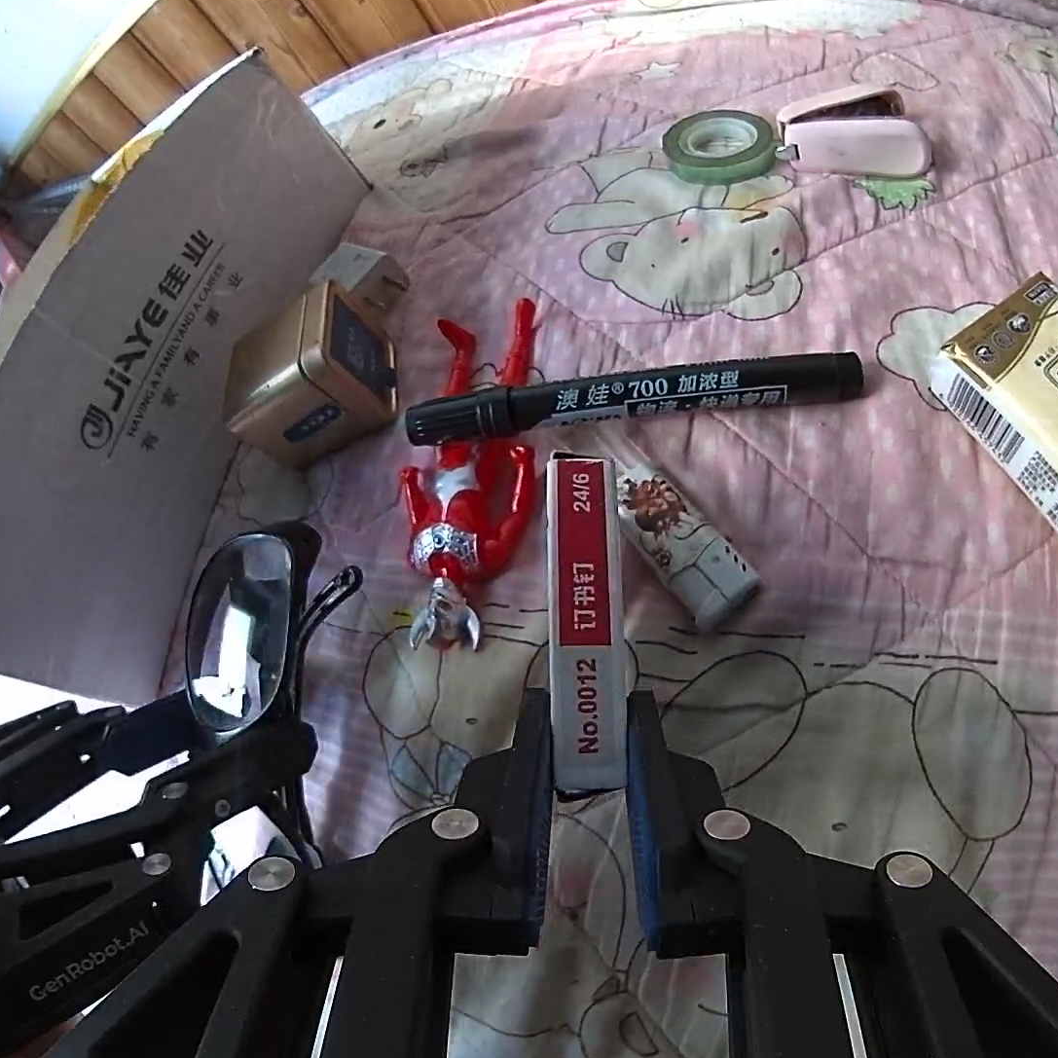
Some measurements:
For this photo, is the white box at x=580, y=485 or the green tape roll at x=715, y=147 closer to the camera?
white box
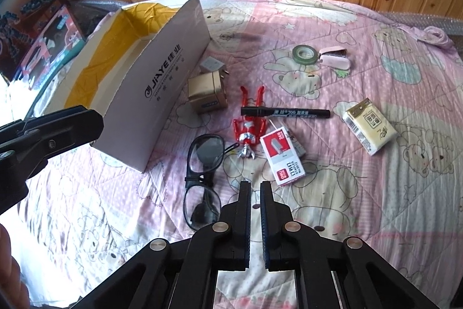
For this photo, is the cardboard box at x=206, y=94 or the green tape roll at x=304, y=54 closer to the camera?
cardboard box
